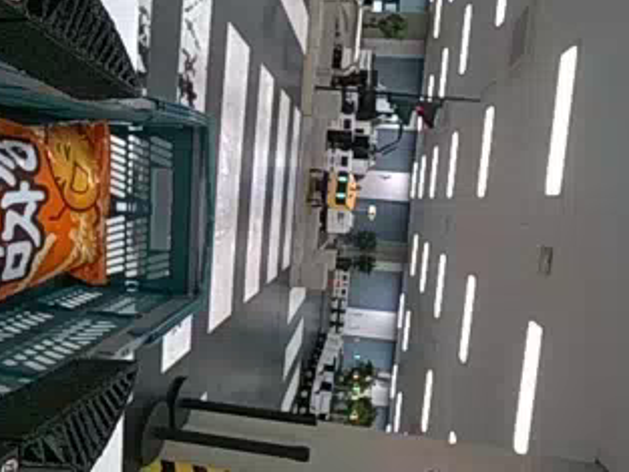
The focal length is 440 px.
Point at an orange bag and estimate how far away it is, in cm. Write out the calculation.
Location: (39, 205)
Opposite edges: (34, 283), (43, 126)
Apparent size = sqrt((43 - 34)^2 + (283 - 126)^2) = 157 px
Physical size: about 12.7 cm
Depth = focal length * physical size / apparent size = 440 * 12.7 / 157 = 35.6 cm
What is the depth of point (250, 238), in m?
4.136
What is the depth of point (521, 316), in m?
4.263
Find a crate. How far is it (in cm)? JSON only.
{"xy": [67, 320], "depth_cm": 37.7}
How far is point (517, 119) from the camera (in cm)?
496.9
